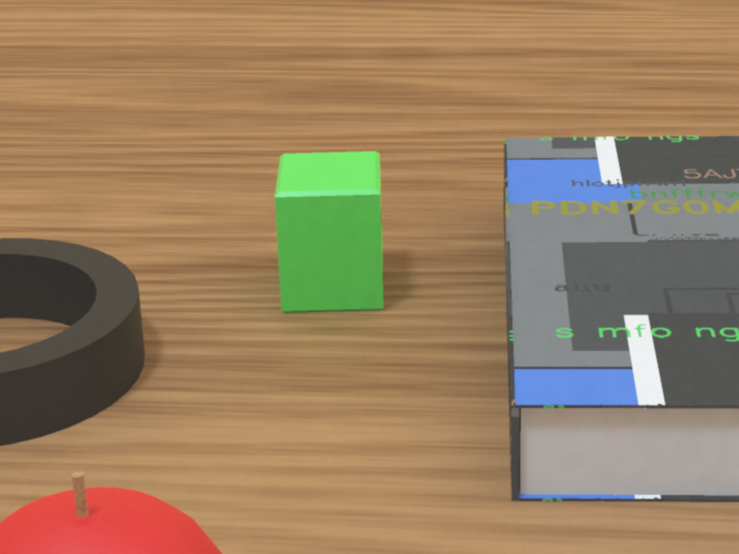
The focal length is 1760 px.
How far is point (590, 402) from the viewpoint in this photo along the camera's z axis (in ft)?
1.548

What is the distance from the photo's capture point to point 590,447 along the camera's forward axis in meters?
0.478

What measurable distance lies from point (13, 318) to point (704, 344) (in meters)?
0.239

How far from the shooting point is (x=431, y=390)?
544mm

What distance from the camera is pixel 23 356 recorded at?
0.520 m

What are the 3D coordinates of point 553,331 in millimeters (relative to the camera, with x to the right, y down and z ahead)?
(54, 16, 511)

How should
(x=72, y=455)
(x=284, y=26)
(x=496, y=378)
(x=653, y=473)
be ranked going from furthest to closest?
1. (x=284, y=26)
2. (x=496, y=378)
3. (x=72, y=455)
4. (x=653, y=473)

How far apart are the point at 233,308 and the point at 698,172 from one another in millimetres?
171

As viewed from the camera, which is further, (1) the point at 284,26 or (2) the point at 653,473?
(1) the point at 284,26

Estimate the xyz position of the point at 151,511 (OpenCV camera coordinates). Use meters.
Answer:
(-0.047, 0.051, 0.380)

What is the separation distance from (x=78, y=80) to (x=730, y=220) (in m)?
0.368

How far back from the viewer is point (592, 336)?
0.507 m

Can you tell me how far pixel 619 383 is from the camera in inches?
18.93

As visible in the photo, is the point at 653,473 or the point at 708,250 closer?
the point at 653,473

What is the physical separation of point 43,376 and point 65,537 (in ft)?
0.510

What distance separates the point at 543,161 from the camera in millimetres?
635

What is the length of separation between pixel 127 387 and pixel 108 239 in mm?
123

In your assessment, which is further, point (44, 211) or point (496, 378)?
point (44, 211)

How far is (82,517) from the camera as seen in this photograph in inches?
14.70

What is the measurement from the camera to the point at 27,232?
26.29 inches

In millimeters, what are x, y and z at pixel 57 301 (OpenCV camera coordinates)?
(-105, 8, 592)

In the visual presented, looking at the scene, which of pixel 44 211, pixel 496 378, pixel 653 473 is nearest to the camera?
pixel 653 473

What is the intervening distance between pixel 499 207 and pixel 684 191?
3.63 inches
